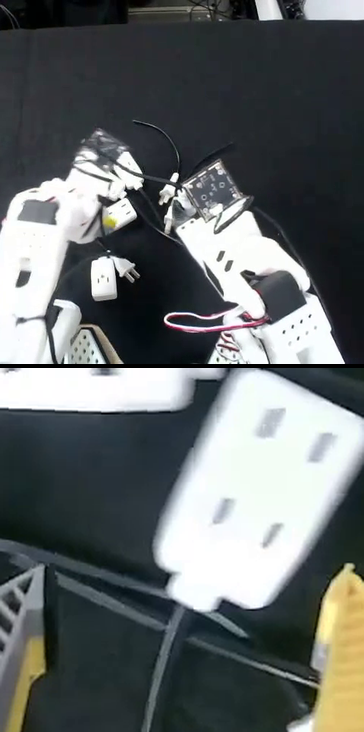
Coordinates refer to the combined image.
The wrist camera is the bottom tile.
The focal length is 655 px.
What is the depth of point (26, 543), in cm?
17.3
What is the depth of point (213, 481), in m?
0.145
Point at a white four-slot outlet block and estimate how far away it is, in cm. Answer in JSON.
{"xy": [263, 484], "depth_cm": 14.3}
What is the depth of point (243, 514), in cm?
14.5
